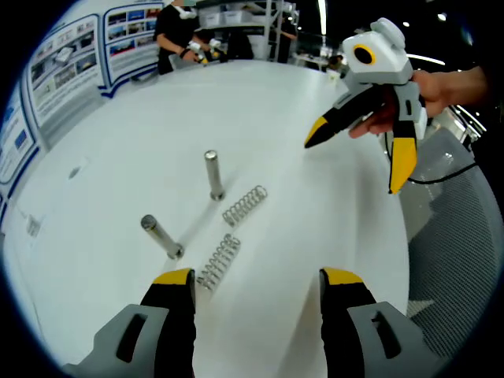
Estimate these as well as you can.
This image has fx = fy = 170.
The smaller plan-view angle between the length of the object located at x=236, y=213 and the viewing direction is 40 degrees.
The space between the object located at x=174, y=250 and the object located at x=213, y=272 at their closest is 2 cm.
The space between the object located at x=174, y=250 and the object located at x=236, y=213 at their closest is 5 cm.
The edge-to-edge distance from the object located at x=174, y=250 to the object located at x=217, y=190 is 6 cm.
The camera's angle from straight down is 41 degrees.
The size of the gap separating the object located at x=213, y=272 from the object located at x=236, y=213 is 1 cm.
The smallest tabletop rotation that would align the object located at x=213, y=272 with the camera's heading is 25 degrees.
